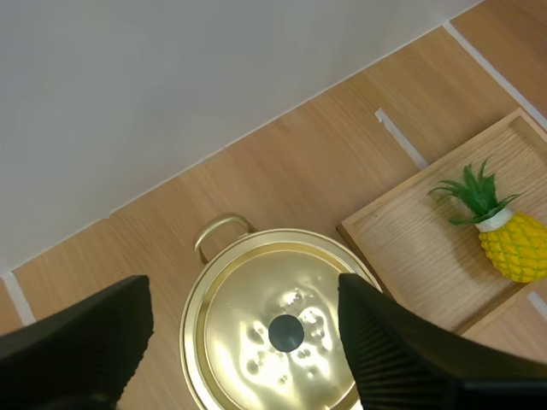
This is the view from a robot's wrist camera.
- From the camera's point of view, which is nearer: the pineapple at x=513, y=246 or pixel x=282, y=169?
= pineapple at x=513, y=246
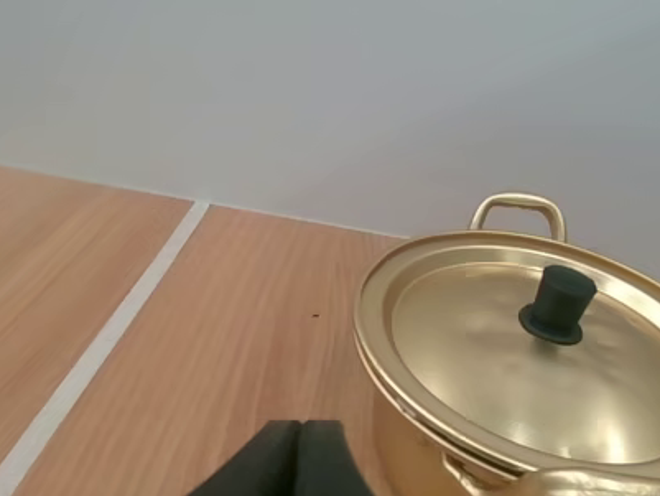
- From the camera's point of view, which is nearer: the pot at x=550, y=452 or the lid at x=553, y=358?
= pot
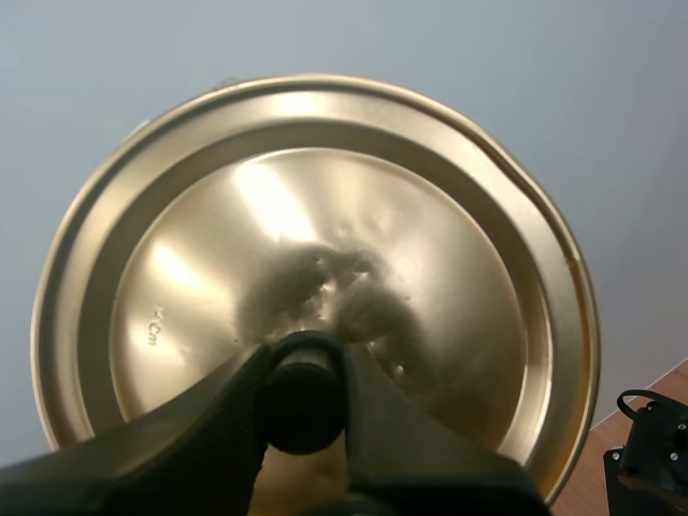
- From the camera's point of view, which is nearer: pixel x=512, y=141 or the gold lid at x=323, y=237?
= gold lid at x=323, y=237
